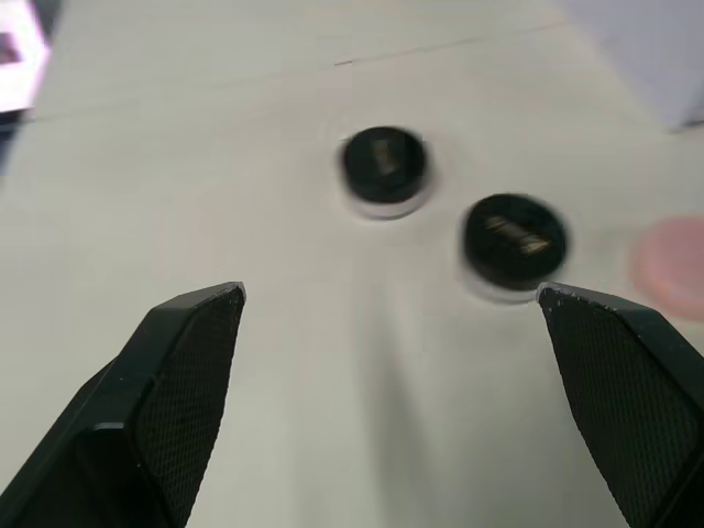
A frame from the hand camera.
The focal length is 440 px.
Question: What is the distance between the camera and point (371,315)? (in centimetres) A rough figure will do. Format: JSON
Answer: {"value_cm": 21}

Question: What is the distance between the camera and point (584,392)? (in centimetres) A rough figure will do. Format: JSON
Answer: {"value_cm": 8}

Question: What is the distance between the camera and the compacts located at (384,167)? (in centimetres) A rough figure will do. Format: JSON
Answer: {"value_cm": 24}

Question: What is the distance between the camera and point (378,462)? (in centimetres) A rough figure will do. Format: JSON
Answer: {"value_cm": 17}

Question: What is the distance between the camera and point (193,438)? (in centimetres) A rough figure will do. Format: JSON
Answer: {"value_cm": 7}

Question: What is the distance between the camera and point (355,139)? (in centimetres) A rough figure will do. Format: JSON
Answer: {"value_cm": 26}

